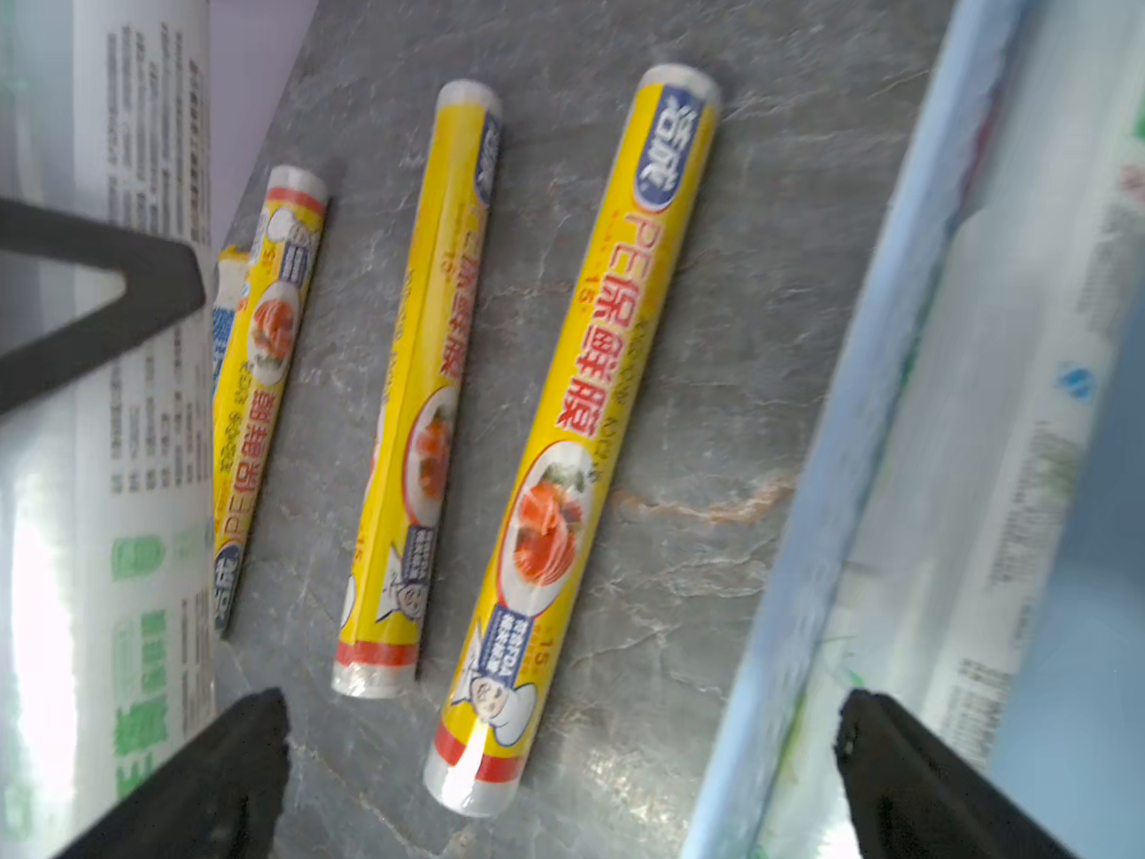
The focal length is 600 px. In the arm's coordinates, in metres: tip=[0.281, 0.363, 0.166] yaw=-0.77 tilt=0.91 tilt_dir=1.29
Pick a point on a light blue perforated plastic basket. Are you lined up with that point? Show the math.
Light blue perforated plastic basket: at (1141, 710)
Spot straight below the gripper: (774, 660)
Error right in the image ≈ 0.099 m
Error up in the image ≈ -0.009 m
Image right, in the arm's axes = (cos(yaw), sin(yaw)) = (cos(-0.77), sin(-0.77)) = (0.718, -0.696)
Image up, in the arm's axes = (-sin(yaw), cos(yaw)) = (0.696, 0.718)
Move = error right × image right + error up × image up = 0.099 × (0.718, -0.696) + (-0.009) × (0.696, 0.718) = (0.065, -0.075) m
Target = tip + move = (0.281, 0.363) + (0.065, -0.075) = (0.346, 0.288) m
Length of the move = √(0.065² + (-0.075)²) = 0.099 m
Lined up (within 0.02 m)? 0.099 ≥ 0.02, so no
